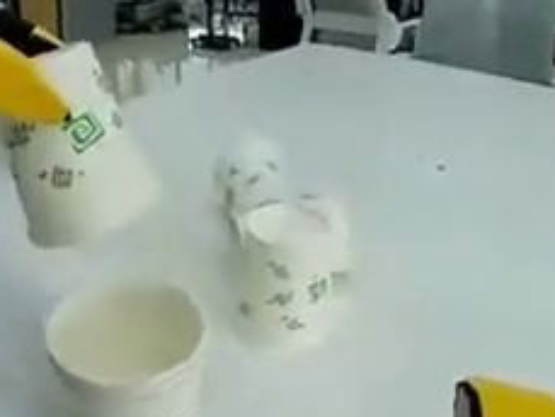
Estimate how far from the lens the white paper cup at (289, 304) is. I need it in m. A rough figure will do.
0.31
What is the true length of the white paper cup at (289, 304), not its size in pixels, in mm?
95
